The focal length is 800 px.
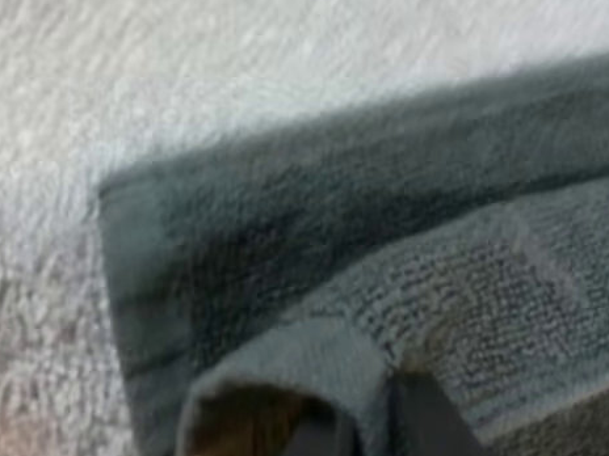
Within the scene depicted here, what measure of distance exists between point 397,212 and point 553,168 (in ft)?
0.12

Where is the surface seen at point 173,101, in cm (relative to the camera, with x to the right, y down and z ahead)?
(-2.4, -2.4, 15.2)

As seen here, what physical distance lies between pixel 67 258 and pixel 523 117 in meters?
0.09

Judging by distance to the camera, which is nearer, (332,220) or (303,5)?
(332,220)

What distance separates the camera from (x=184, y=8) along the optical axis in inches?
6.03

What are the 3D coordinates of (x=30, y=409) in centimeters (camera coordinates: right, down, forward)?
(-4.7, 3.2, 14.1)

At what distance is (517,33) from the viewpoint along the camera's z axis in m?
0.18

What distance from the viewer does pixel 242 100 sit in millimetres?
157

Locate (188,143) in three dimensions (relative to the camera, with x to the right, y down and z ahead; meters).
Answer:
(-0.022, -0.016, 0.153)

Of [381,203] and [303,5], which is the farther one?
[303,5]

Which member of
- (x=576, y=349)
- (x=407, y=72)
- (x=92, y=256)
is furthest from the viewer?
(x=407, y=72)

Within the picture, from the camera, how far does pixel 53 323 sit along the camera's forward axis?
0.468 feet

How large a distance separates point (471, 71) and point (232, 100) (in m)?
0.06

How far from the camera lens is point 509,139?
0.15m

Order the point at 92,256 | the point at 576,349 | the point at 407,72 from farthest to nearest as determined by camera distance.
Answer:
the point at 407,72 > the point at 92,256 > the point at 576,349

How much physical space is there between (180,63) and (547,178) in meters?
0.07

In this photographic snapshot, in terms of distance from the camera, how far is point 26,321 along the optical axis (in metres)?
0.14

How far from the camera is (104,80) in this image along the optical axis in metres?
0.15

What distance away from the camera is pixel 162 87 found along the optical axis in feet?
0.50

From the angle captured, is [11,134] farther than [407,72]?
No

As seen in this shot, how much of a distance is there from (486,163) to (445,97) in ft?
0.12

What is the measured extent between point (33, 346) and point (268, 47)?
71 millimetres

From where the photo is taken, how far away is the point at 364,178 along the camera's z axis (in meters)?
0.13
